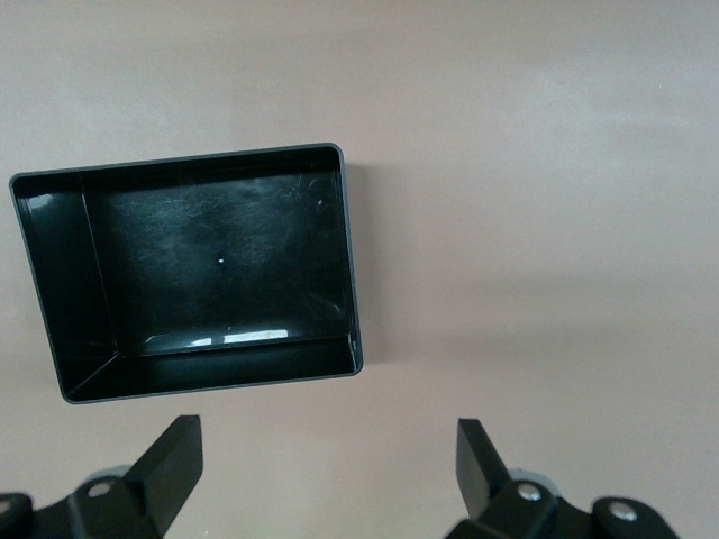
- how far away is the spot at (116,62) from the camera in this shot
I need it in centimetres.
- 48.7 centimetres
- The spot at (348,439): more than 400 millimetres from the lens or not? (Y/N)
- Y
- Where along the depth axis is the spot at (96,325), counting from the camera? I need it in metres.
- 0.505 metres
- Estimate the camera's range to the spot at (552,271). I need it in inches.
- 21.7 inches
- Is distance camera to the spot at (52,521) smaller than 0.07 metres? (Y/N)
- N
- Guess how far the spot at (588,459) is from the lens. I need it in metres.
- 0.604 metres
